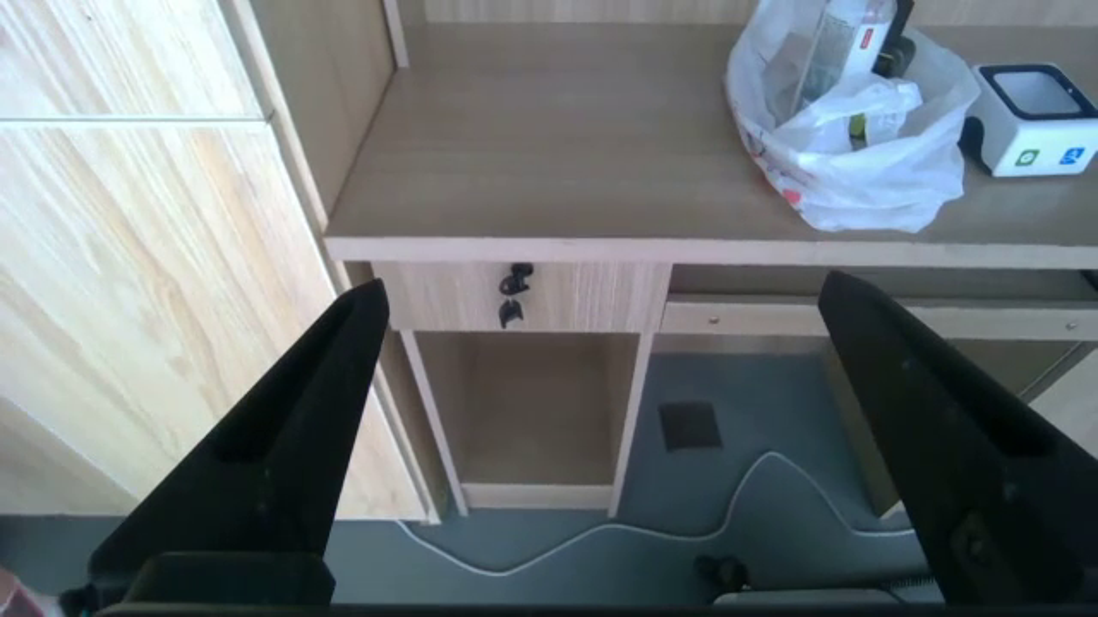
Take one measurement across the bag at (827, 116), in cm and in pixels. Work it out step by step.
Physical size ≈ 20.3 cm
Endpoints: (729, 101), (959, 136)
Size in the image = √((959 - 729)² + (136 - 101)²) = 233 px
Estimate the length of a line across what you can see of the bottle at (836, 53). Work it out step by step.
Physical size ≈ 5.4 cm
Endpoints: (813, 44), (872, 68)
Size in the image = √((872 - 813)² + (68 - 44)²) = 64 px
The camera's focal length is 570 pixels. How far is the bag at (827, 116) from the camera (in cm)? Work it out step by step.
Depth = focal length · physical size / size in the image = 570 · 20.3 / 233 = 49.7 cm
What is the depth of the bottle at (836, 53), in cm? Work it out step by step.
Depth = focal length · physical size / size in the image = 570 · 5.4 / 64 = 48.1 cm
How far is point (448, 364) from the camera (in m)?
0.826
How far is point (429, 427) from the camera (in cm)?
88.0
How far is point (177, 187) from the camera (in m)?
0.463
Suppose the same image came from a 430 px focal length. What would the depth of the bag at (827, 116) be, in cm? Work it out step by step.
Depth = focal length · physical size / size in the image = 430 · 20.3 / 233 = 37.5 cm
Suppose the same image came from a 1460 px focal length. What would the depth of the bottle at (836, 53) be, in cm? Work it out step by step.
Depth = focal length · physical size / size in the image = 1460 · 5.4 / 64 = 123.2 cm
